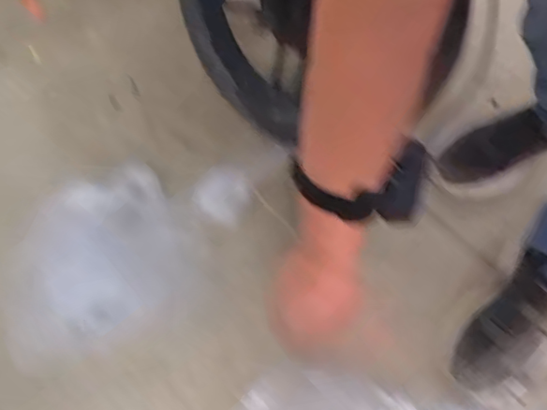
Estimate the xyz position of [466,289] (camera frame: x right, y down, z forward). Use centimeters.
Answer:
(23.1, 10.1, 70.2)

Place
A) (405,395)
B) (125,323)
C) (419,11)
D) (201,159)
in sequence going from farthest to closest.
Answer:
(201,159)
(125,323)
(405,395)
(419,11)

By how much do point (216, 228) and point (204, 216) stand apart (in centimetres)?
2.1

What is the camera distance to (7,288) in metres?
0.63

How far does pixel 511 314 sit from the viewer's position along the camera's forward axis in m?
0.61

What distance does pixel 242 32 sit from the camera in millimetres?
767

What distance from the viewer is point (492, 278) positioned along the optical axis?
27.59 inches

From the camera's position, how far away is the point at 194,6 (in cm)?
75.9

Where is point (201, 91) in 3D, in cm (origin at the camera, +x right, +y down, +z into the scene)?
(-12.4, -19.7, 102.4)

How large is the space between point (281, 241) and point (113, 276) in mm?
206

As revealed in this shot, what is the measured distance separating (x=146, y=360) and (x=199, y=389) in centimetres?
6.7

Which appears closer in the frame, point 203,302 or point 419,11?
point 419,11

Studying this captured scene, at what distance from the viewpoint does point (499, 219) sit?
2.526 ft

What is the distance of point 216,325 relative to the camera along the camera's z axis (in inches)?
27.51

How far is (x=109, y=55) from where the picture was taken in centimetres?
93.0

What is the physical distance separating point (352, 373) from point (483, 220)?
30.6cm

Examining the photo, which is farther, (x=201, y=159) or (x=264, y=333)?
(x=201, y=159)

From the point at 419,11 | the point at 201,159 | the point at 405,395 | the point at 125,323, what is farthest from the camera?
the point at 201,159

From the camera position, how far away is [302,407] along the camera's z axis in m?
0.55

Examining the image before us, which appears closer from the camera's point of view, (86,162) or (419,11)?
(419,11)

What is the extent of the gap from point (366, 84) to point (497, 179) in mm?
478

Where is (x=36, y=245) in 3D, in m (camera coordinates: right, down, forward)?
(-0.254, 0.044, 0.640)

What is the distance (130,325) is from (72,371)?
76 millimetres
